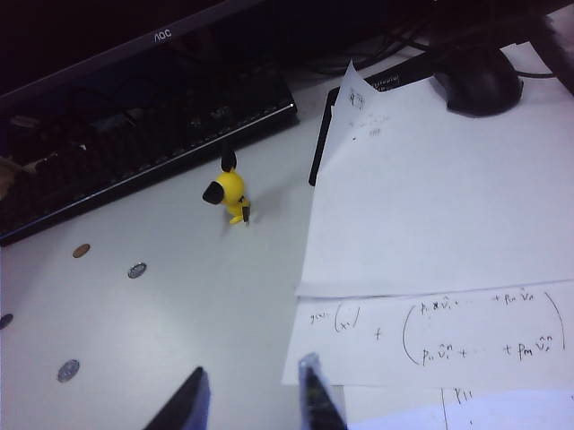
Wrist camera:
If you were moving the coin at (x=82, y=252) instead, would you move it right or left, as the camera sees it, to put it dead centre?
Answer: right
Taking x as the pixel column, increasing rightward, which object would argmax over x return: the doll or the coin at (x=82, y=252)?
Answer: the doll
